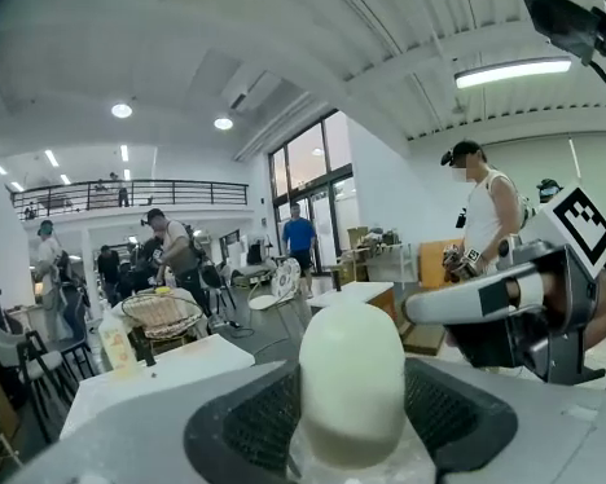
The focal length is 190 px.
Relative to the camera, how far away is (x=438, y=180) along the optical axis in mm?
2816

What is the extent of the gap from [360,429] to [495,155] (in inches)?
152.87

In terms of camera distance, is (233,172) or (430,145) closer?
(430,145)

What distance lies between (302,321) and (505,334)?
2.313 meters

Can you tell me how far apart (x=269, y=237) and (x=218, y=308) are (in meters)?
3.849

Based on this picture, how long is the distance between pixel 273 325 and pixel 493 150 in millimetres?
4226

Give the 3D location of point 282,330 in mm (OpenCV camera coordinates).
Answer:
(-252, 980, 2080)

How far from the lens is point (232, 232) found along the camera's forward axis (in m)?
7.790

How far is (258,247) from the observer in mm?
6663

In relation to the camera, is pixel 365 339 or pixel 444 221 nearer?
pixel 365 339

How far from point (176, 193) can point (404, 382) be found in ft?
24.077

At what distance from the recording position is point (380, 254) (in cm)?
303.8

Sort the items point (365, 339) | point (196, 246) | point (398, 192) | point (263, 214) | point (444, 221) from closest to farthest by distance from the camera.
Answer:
1. point (365, 339)
2. point (196, 246)
3. point (444, 221)
4. point (398, 192)
5. point (263, 214)

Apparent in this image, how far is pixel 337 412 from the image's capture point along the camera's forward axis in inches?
2.76

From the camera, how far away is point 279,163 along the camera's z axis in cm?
658.4

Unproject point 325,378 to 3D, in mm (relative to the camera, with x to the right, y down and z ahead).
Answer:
(8, 63, 77)

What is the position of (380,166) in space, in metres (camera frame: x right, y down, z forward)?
(1.483, -1.565, 3.633)

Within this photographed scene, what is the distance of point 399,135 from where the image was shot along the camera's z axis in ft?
9.128

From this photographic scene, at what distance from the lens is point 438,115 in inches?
87.96

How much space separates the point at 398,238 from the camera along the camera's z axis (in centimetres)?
284.2

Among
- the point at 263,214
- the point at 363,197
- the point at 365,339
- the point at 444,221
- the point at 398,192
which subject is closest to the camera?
the point at 365,339

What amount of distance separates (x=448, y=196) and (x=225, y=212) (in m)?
6.538

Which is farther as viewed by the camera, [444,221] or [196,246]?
[444,221]
